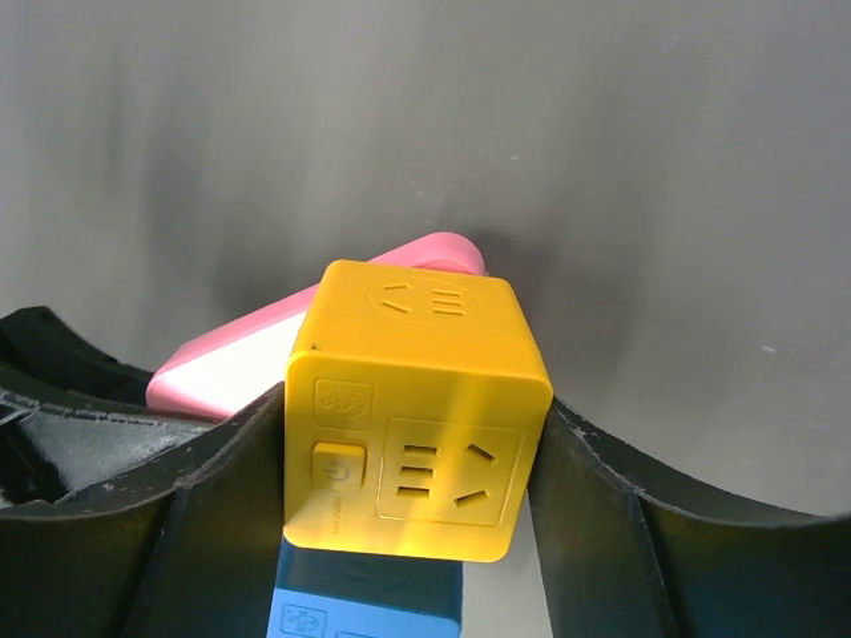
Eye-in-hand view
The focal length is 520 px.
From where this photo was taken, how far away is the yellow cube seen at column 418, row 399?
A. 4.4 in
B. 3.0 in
A. 4.4 in
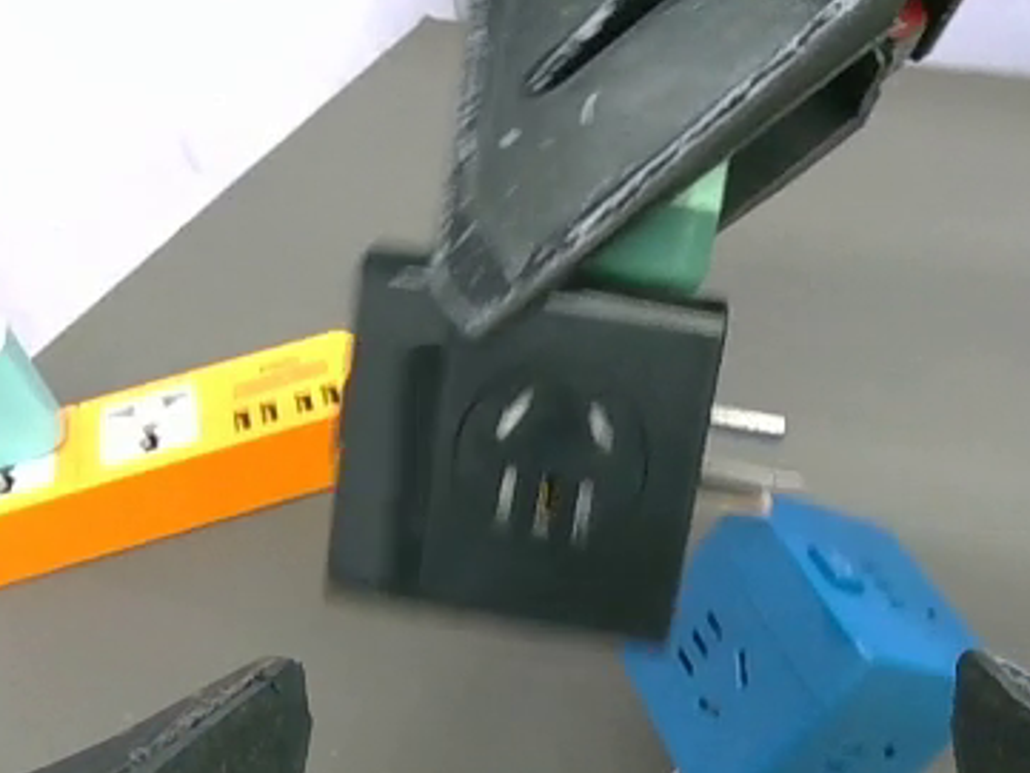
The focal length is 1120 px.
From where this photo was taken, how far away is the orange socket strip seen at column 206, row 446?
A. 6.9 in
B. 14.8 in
B. 14.8 in
